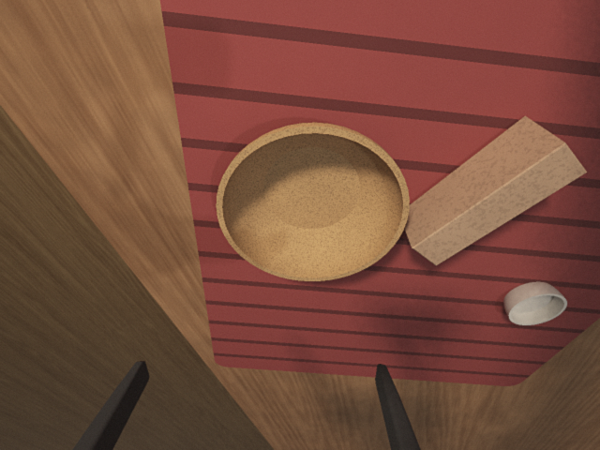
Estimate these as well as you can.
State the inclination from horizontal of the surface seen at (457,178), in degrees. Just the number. 90
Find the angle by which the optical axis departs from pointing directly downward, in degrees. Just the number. 39
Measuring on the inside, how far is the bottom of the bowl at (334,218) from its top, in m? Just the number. 0.033
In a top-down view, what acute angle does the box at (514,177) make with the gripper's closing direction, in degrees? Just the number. 51
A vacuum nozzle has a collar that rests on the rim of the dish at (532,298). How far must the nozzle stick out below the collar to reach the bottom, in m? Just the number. 0.012
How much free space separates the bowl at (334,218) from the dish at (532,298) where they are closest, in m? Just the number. 0.166
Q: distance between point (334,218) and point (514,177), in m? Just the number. 0.124
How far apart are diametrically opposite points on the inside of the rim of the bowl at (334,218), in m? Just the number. 0.122
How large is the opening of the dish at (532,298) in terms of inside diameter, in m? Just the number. 0.046
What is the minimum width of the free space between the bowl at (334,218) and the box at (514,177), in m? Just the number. 0.009
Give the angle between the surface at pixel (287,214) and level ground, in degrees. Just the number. 0
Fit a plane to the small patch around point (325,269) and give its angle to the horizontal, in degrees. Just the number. 76
